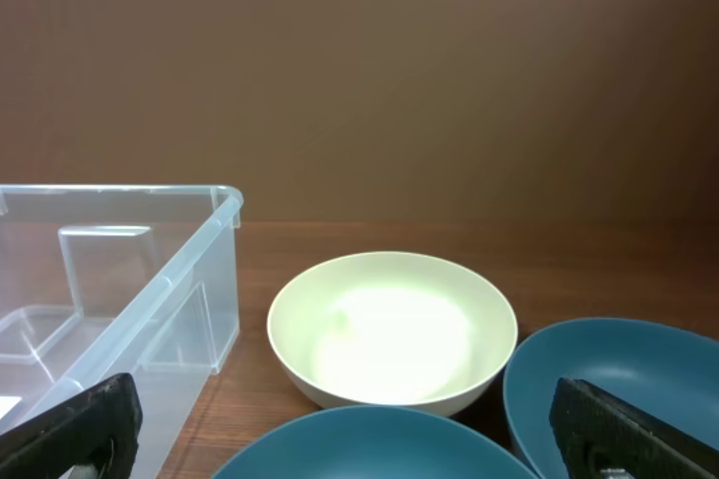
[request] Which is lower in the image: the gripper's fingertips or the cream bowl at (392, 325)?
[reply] the gripper's fingertips
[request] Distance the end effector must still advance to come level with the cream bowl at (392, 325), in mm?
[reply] 272 mm
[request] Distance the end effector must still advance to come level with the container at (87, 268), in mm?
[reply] 293 mm
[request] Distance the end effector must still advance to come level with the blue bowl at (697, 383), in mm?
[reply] 175 mm
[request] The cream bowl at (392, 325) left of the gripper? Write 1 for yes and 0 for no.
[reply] 0
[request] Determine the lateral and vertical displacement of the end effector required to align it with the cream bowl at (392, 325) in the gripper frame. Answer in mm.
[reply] right 32 mm, down 178 mm
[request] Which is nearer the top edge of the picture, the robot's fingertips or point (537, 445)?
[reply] the robot's fingertips
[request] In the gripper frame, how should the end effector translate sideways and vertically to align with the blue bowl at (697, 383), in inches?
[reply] right 9.9 in, down 6.3 in
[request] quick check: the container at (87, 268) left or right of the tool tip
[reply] left
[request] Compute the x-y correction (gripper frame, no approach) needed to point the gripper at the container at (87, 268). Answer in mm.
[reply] left 264 mm, down 129 mm
